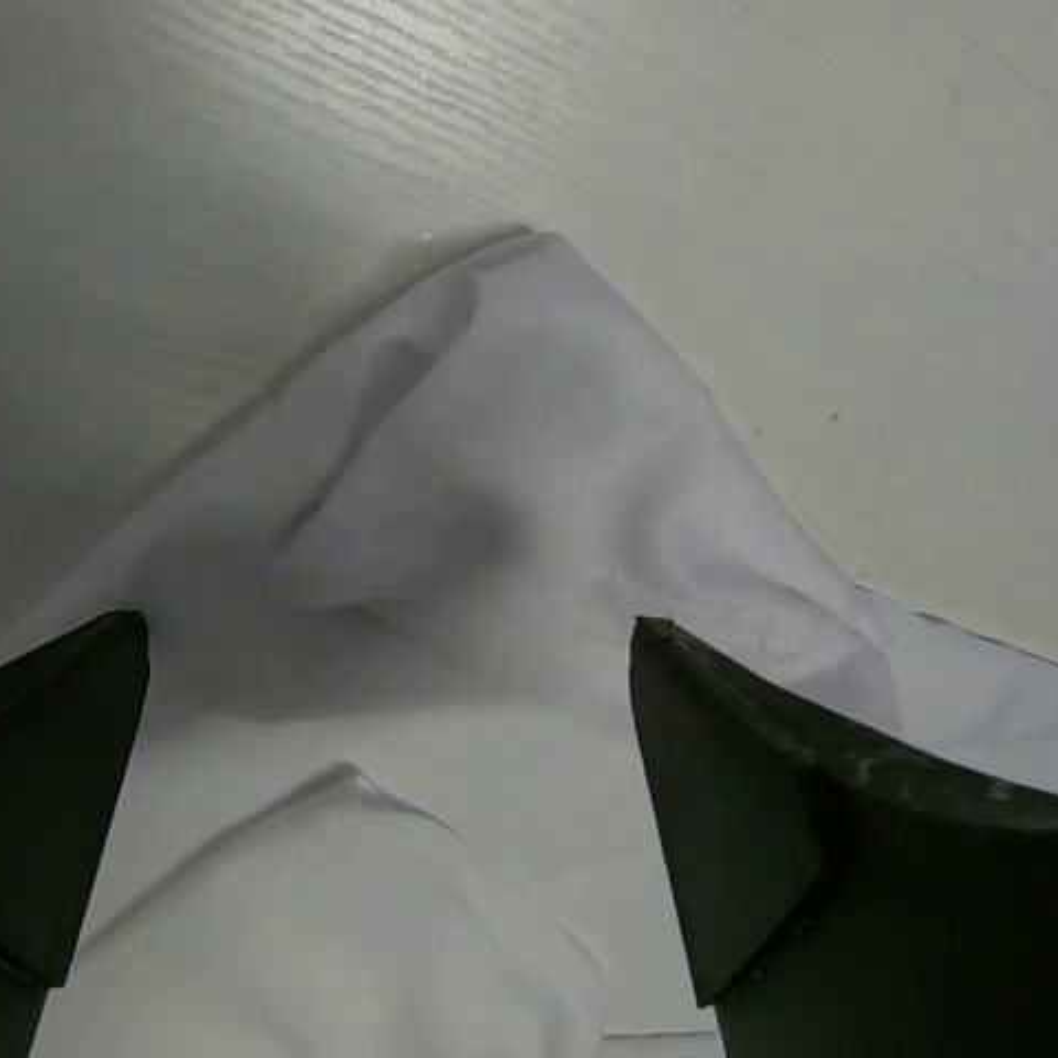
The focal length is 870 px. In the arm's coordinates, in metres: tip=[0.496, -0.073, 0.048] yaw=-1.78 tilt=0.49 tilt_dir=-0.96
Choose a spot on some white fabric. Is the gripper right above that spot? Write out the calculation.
White fabric: at (395, 585)
Spot straight below the gripper: (340, 554)
Error right in the image ≈ 0.011 m
Error up in the image ≈ -0.010 m
Image right, in the arm's axes = (cos(yaw), sin(yaw)) = (cos(-1.78), sin(-1.78)) = (-0.208, -0.978)
Image up, in the arm's axes = (-sin(yaw), cos(yaw)) = (0.978, -0.208)
Move = error right · image right + error up · image up = 0.011 · (-0.208, -0.978) + (-0.010) · (0.978, -0.208) = (-0.012, -0.009) m
Target = tip + move = (0.496, -0.073) + (-0.012, -0.009) = (0.484, -0.082) m
Length of the move = √((-0.012)² + (-0.009)²) = 0.015 m
Lined up (within 0.02 m)? 0.015 < 0.02, so yes
